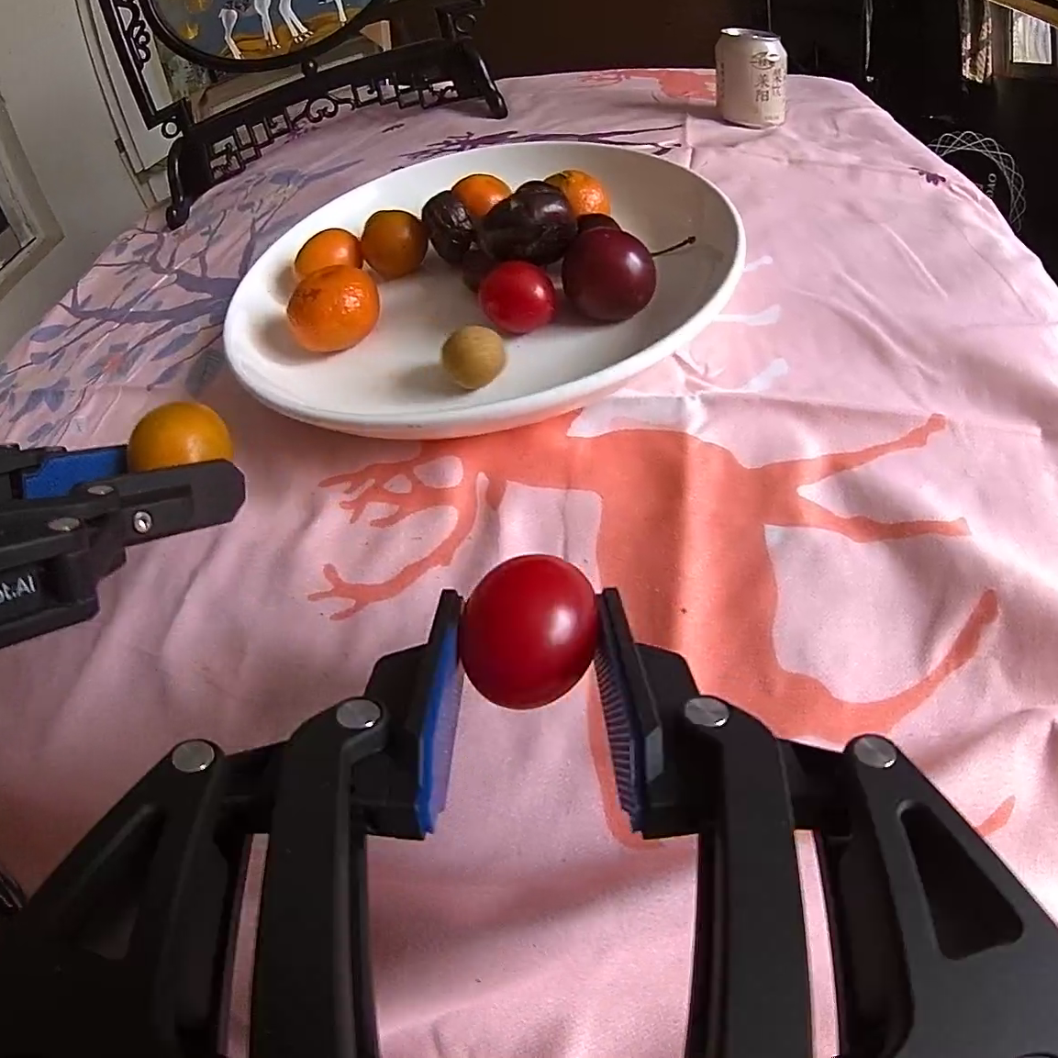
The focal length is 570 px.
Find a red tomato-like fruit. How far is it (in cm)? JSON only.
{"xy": [529, 625], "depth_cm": 10.2}
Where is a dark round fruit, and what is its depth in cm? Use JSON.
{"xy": [610, 277], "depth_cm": 21.6}
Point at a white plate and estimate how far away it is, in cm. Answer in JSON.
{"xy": [385, 384], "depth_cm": 23.1}
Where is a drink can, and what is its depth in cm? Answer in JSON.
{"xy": [748, 57], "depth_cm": 36.0}
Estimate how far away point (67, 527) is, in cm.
7.8
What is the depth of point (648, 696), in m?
0.081
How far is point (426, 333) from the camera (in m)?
0.250
